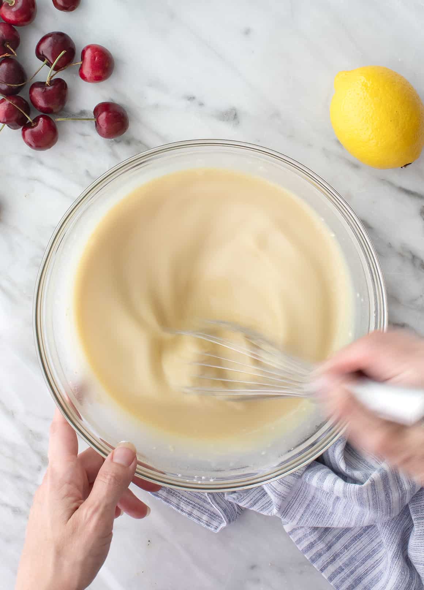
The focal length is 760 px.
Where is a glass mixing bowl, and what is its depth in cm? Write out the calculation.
Pixel: (102, 409)
Edge pixels: (138, 475), (268, 149)
Apparent size = √((268 - 138)² + (475 - 149)²) = 351 px
Physical size ≈ 22.1 cm
Distance = focal length · physical size / apparent size = 760 · 22.1 / 351 = 47.9 cm
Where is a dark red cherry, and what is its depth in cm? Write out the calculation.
Pixel: (55, 49)
Edge pixels: (37, 43), (74, 55)
Apparent size = √((74 - 37)² + (55 - 43)²) = 39 px
Physical size ≈ 2.6 cm
Distance = focal length · physical size / apparent size = 760 · 2.6 / 39 = 50.7 cm
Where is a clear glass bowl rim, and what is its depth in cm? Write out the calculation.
Pixel: (121, 168)
Edge pixels: (136, 472), (281, 154)
Apparent size = √((281 - 136)² + (472 - 154)²) = 349 px
Physical size ≈ 21.8 cm
Distance = focal length · physical size / apparent size = 760 · 21.8 / 349 = 47.5 cm
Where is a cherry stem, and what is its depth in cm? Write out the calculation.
Pixel: (74, 119)
Edge pixels: (55, 119), (95, 119)
Apparent size = 95 - 55 = 40 px
Physical size ≈ 2.7 cm
Distance = focal length · physical size / apparent size = 760 · 2.7 / 40 = 51.3 cm
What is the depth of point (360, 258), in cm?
47.8
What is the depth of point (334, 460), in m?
0.50
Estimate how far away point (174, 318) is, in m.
0.48
